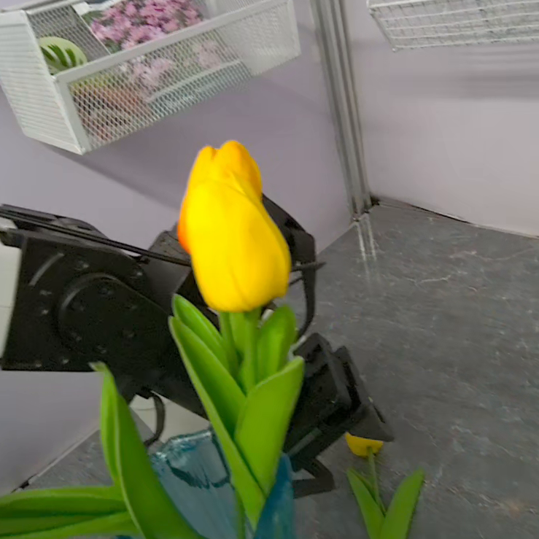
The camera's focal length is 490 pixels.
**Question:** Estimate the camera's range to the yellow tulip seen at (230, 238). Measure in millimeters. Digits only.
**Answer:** 160

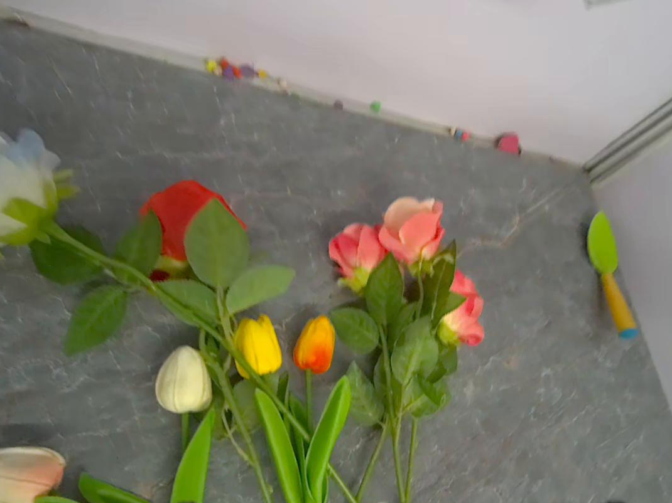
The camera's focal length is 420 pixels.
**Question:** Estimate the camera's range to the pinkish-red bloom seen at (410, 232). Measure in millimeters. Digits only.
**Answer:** 408

